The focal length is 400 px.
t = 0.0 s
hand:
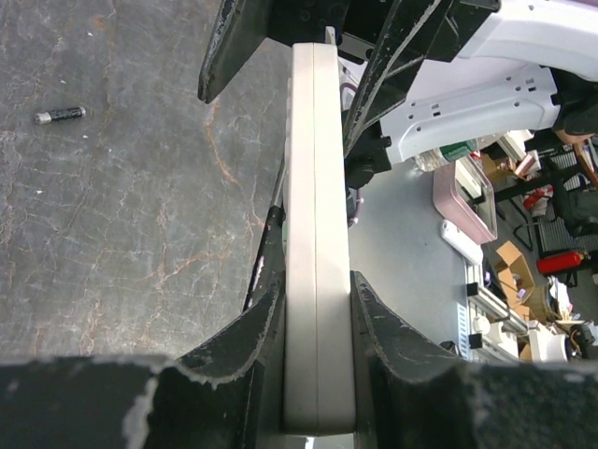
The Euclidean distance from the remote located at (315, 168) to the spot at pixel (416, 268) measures 63cm.
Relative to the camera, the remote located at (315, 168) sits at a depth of 14cm.
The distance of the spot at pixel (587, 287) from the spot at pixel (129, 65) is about 516cm.
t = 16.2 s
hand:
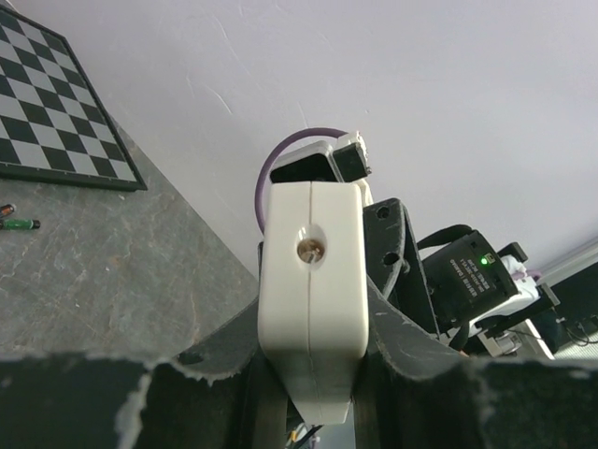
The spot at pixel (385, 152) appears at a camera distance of 75cm.
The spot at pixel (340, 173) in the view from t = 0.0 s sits 14cm from the camera.
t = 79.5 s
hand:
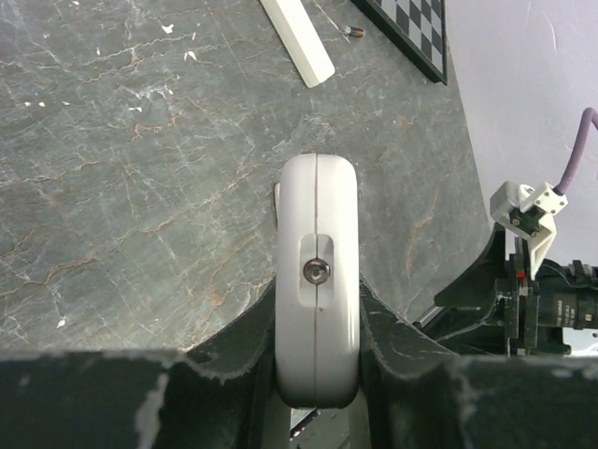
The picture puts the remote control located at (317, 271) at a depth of 8cm.
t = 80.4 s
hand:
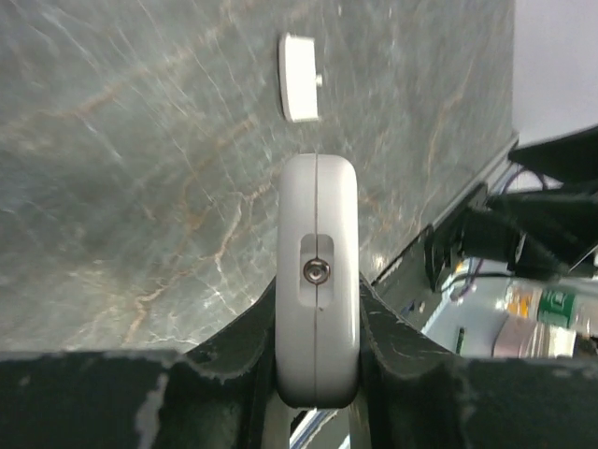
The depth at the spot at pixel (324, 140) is 29cm.
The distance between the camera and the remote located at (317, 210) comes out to 8cm.
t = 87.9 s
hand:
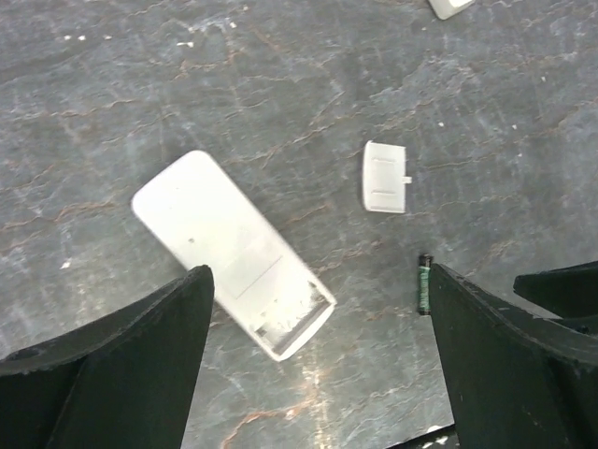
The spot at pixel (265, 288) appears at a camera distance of 24cm.
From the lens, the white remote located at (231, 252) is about 24cm away.
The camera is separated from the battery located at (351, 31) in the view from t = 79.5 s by 50cm.
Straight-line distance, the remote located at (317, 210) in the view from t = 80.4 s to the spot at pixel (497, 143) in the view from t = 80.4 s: 62cm.
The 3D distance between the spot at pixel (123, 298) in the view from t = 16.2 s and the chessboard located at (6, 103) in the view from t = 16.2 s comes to 27cm.
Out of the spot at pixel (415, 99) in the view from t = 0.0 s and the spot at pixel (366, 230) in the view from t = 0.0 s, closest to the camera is the spot at pixel (415, 99) in the view from t = 0.0 s.
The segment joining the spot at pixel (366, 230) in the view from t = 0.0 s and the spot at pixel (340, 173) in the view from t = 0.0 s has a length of 53cm.
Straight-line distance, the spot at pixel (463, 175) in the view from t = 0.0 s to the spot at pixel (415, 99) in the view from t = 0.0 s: 53cm.
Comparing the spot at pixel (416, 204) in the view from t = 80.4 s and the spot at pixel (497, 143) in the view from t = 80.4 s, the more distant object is the spot at pixel (497, 143) in the view from t = 80.4 s.
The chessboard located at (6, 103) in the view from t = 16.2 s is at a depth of 51cm.
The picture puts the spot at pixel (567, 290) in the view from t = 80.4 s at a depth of 69cm.
